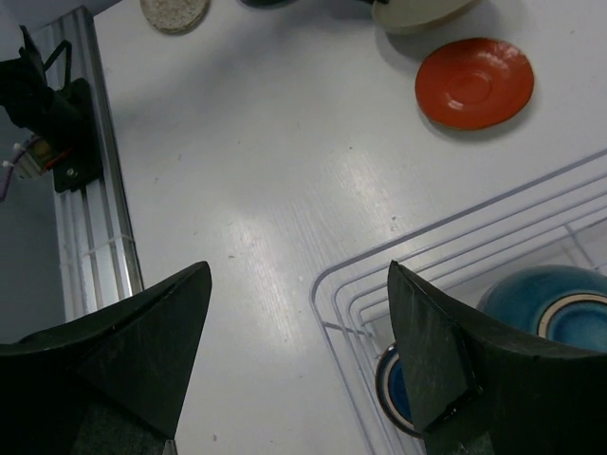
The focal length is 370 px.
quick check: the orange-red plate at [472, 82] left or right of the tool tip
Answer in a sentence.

For alignment with the orange-red plate, the direction of travel is right.

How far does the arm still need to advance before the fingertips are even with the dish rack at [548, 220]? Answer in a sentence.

The remaining forward travel before the fingers are even with the dish rack is 0.141 m.

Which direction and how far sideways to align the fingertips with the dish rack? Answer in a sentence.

The sideways correction needed to align the end effector with the dish rack is 0.222 m right.

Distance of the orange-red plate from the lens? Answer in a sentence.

The distance between the lens and the orange-red plate is 0.401 m.

